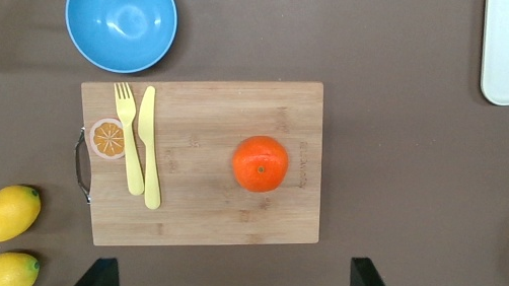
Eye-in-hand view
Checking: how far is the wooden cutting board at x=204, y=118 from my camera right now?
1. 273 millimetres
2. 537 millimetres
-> 2.
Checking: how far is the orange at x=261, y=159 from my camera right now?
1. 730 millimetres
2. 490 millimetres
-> 2.
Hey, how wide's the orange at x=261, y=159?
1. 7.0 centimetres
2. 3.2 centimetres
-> 1.
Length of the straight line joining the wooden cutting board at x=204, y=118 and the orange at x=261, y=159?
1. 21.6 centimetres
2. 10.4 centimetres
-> 2.
